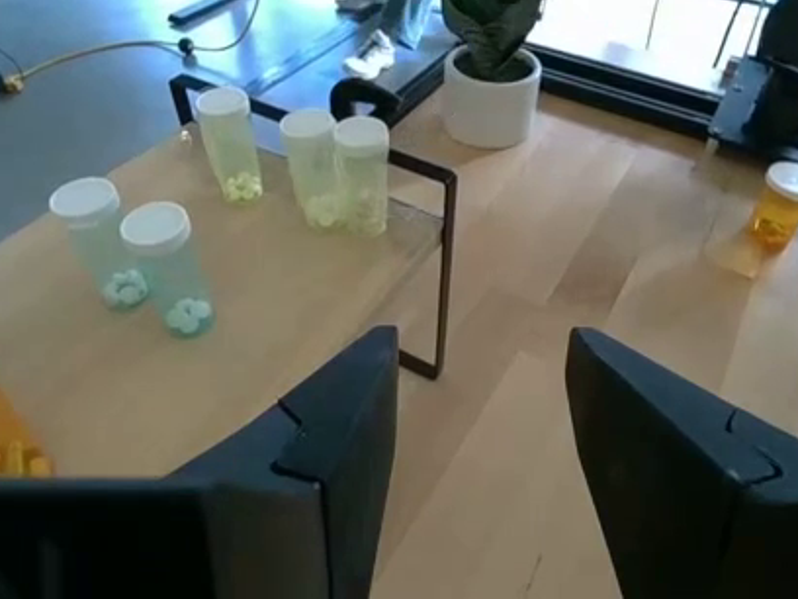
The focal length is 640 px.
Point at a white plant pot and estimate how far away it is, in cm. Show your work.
Location: (487, 108)
Edges: (442, 95), (536, 101)
Size in the image = sqrt((536 - 442)^2 + (101 - 95)^2) = 94 px
Physical size: about 9.8 cm
Distance = focal length * physical size / size in the image = 640 * 9.8 / 94 = 66.7 cm
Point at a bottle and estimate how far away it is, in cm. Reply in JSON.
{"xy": [157, 224], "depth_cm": 26.1}
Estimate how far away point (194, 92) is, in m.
0.401
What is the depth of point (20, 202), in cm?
193.8
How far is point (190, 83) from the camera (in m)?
0.405
